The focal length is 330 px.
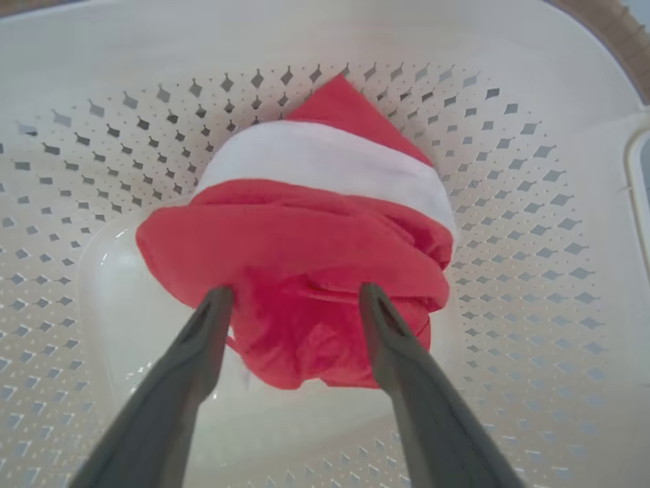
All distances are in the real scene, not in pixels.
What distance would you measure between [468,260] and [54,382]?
25.3 centimetres

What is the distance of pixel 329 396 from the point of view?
0.746 feet

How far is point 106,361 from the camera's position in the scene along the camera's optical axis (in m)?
0.200

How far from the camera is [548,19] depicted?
0.126 m

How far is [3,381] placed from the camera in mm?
148

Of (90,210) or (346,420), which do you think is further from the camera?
(346,420)

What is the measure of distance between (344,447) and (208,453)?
0.089 meters

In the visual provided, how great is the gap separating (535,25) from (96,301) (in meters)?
0.269

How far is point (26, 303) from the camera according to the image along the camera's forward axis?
0.162m

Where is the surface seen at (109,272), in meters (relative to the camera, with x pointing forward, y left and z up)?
(0.200, 0.138, -0.019)

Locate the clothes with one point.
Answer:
(307,230)

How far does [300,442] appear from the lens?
21.9cm

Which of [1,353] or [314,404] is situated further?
[314,404]

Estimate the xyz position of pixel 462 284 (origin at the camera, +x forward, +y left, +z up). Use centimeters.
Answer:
(20.5, -8.3, -2.5)

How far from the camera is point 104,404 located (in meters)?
0.196

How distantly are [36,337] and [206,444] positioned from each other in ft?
0.393

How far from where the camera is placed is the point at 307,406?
0.224m
